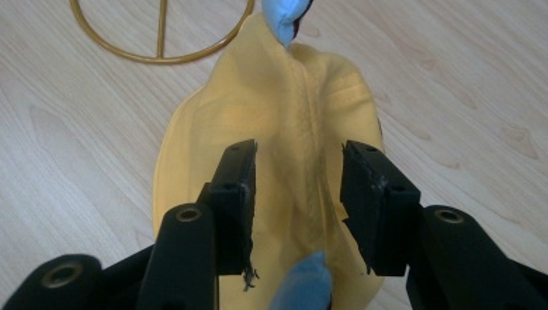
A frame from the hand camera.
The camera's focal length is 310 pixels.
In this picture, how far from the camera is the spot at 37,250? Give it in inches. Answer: 8.1
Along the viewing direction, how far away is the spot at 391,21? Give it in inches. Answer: 11.6
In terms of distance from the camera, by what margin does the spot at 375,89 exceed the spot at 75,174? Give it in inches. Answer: 2.0
